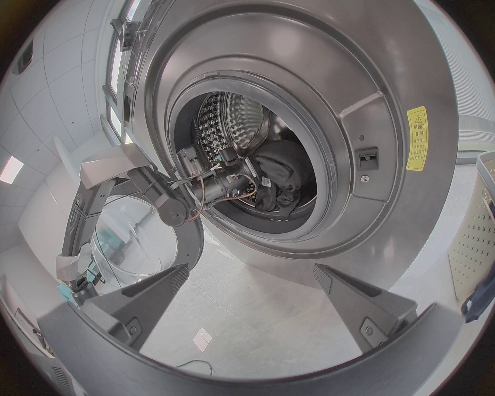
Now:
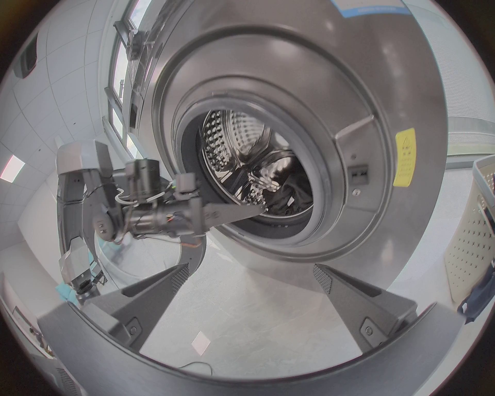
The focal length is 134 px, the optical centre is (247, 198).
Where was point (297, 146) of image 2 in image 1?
[299, 127]
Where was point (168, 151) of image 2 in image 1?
[162, 143]
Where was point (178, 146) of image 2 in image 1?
[171, 135]
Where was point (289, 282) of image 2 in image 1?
[289, 279]
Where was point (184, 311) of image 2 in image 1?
[184, 309]
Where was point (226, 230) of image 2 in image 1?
[224, 225]
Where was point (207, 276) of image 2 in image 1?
[206, 273]
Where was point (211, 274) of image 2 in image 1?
[210, 271]
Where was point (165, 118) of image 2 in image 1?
[158, 107]
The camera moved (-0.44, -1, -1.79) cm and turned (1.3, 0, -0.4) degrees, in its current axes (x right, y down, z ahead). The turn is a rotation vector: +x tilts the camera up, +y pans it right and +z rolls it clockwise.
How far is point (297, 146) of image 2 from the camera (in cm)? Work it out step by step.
Match in image 1: (299, 127)
Lens distortion: too large to triangulate
Depth by eye ≈ 12.9 cm
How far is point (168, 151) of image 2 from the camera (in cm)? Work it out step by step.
Match in image 1: (162, 143)
Lens distortion: too large to triangulate
Depth by eye ≈ 29.2 cm
